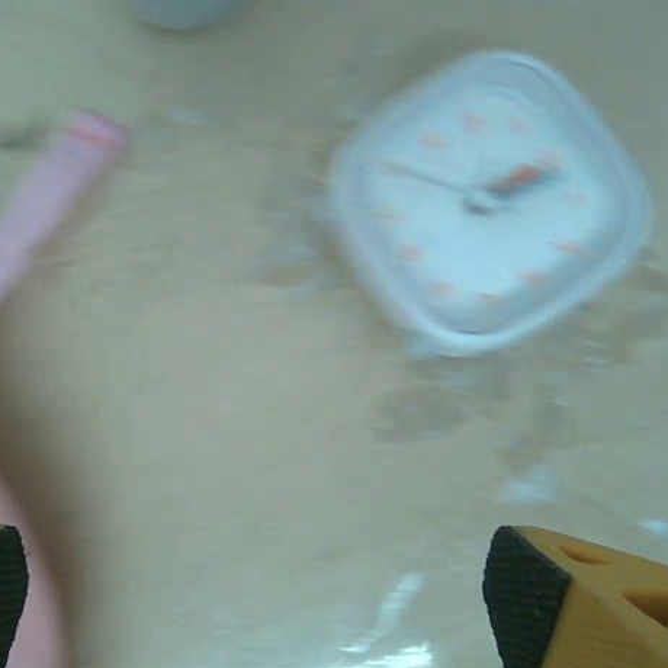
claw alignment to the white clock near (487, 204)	Right: 74 mm and up: 34 mm.
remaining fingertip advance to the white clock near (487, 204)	119 mm.
